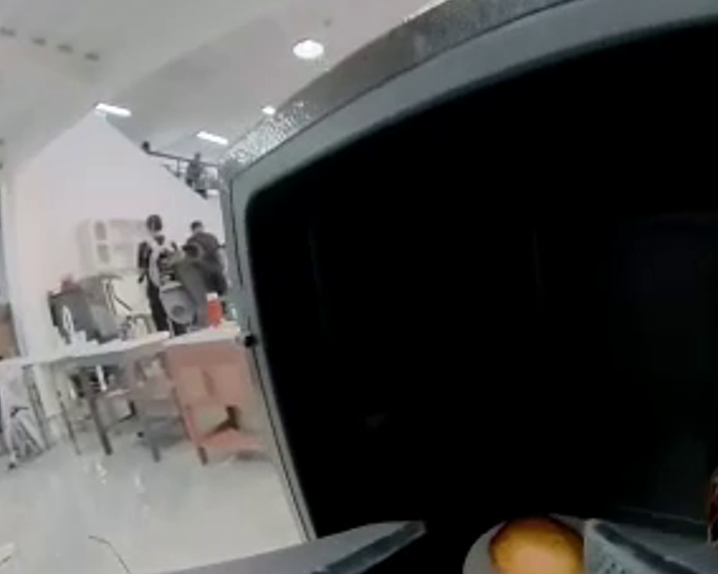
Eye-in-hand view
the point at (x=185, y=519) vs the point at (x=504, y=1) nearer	point at (x=504, y=1)
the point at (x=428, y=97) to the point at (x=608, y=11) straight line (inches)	2.6
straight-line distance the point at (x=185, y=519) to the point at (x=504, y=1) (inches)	95.2
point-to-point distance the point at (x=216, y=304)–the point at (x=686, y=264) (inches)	104.8
